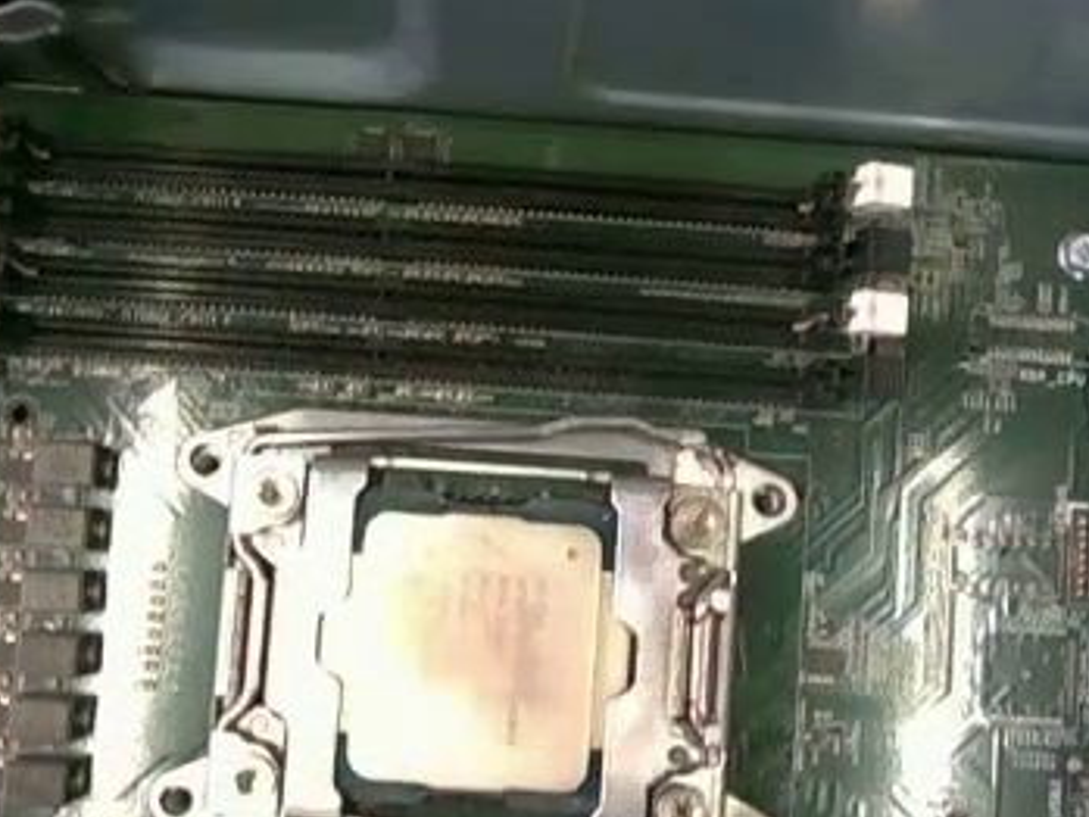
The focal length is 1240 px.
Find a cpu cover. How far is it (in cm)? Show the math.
Position in the image: (288, 659)
Edges: (222, 635), (730, 663)
Apparent span = sqrt((730 - 222)^2 + (663 - 635)^2) = 509 px
Real span ≈ 8.2 cm
Depth = focal length * real span / apparent span = 1240 * 8.2 / 509 = 20.0 cm
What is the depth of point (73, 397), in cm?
20.7
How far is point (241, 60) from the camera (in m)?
0.207
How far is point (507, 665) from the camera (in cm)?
19.7
